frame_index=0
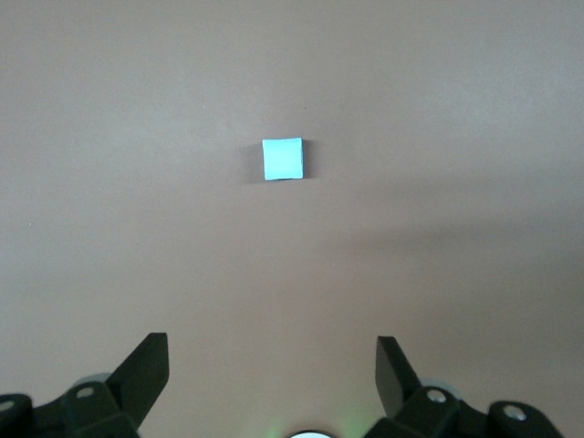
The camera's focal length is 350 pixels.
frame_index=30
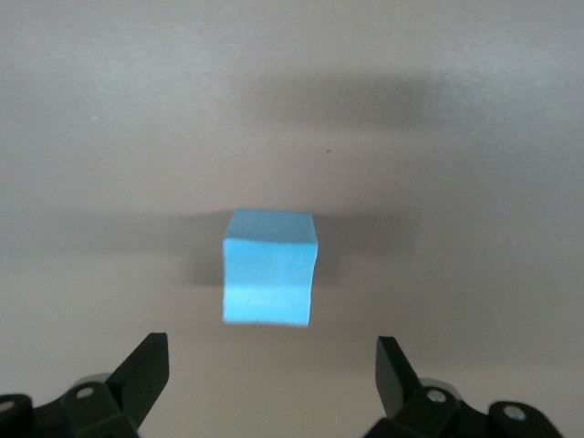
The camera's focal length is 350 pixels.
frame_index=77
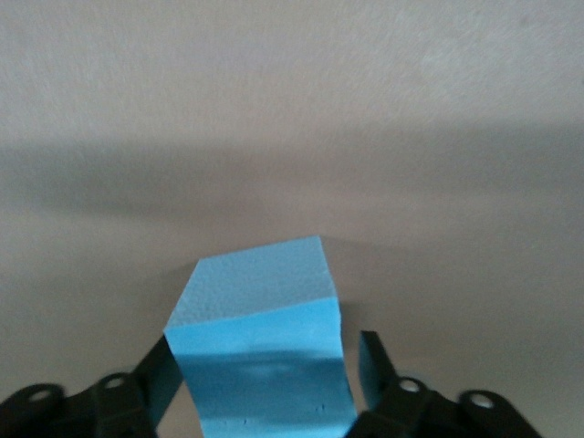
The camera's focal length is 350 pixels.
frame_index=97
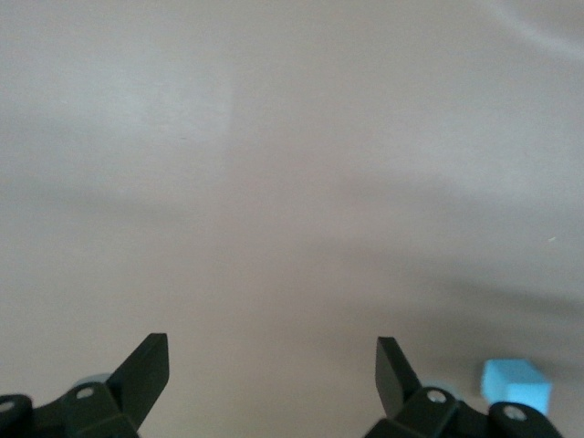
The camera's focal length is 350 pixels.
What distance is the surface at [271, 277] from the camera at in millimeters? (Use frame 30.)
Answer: Around 227mm.
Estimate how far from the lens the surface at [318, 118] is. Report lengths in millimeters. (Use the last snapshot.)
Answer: 468mm or so.
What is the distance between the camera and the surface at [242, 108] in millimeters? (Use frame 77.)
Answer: Estimated at 141mm.
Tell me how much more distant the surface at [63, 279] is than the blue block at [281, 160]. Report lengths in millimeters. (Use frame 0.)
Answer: Roughly 107mm.
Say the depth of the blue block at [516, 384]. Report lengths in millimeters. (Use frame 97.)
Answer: Close to 503mm.
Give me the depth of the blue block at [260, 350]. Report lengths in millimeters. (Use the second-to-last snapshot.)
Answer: 117mm, roughly.
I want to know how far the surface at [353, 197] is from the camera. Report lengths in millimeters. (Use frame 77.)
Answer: Looks like 154mm.
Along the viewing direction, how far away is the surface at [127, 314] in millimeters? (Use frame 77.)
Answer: The depth is 167mm.
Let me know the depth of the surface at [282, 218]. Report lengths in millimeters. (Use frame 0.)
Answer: The depth is 612mm.
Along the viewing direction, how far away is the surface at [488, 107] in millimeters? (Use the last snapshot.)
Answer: The surface at [488, 107] sits about 463mm away.
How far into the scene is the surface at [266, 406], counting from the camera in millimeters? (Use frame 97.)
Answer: About 564mm.
